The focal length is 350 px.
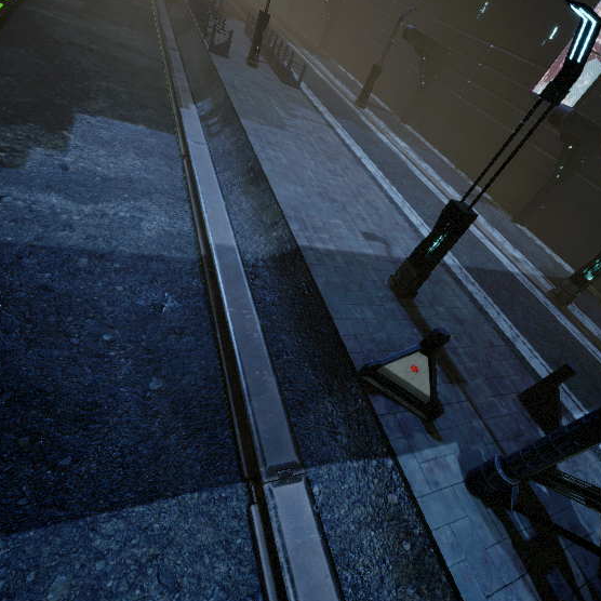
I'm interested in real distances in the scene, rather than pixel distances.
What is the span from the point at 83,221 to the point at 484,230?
14.6 meters

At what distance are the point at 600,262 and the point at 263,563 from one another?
13.2 m

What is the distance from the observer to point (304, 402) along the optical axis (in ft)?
20.9

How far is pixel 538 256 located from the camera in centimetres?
1517

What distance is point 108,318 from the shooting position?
20.8 feet

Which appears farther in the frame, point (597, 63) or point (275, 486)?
point (597, 63)

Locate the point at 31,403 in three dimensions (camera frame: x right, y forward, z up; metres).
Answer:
(-3.80, 4.95, -1.46)

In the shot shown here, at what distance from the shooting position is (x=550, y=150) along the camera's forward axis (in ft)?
54.9

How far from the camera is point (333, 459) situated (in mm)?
5743

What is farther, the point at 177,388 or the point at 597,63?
the point at 597,63

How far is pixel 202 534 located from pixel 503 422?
576cm

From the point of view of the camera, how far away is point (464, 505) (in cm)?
518

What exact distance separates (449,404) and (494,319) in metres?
4.24

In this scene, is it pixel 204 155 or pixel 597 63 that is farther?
pixel 597 63

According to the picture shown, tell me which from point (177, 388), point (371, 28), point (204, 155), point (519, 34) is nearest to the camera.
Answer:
point (177, 388)

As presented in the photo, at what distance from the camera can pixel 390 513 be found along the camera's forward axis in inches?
201

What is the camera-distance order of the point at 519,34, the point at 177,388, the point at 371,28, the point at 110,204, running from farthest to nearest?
the point at 371,28 > the point at 519,34 > the point at 110,204 > the point at 177,388

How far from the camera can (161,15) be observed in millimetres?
20890

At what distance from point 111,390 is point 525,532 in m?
6.74

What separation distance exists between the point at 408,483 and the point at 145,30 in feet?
84.7

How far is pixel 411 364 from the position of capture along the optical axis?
6093mm

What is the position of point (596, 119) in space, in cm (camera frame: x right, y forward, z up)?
(1319, 1522, 807)

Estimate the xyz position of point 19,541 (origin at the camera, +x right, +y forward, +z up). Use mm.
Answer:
(-3176, 3978, -2725)
